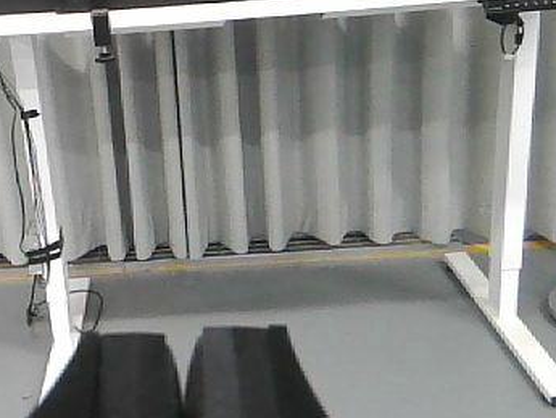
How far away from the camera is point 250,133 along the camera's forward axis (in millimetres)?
2203

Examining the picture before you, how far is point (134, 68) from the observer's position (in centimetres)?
206.9

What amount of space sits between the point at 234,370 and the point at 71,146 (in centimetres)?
214.6

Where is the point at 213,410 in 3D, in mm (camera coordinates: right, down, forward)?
(-8, 24, 95)

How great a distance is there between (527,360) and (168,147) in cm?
102.5

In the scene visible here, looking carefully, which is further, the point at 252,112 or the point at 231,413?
the point at 252,112

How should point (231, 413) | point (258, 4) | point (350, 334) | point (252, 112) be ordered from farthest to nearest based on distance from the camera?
point (252, 112), point (350, 334), point (258, 4), point (231, 413)

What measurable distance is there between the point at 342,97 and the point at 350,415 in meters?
0.899

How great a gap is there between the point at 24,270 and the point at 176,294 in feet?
1.509

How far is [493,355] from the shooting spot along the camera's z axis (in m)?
1.861

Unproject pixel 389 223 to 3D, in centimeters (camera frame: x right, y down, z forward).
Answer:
(31.8, 4.1, 234.8)

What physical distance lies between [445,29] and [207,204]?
792mm

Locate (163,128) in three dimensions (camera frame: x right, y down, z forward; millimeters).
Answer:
(-309, -220, 2135)

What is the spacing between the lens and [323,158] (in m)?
2.249

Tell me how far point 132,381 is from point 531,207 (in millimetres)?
2393

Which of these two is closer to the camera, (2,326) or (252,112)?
(2,326)

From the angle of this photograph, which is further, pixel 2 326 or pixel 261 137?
pixel 261 137

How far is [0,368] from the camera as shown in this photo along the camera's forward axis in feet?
5.866

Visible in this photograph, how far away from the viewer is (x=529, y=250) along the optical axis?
2354 millimetres

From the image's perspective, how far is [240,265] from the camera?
2295 millimetres

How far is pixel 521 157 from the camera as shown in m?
1.801

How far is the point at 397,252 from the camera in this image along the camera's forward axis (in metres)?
2.348

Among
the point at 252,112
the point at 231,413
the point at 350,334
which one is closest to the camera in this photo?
the point at 231,413
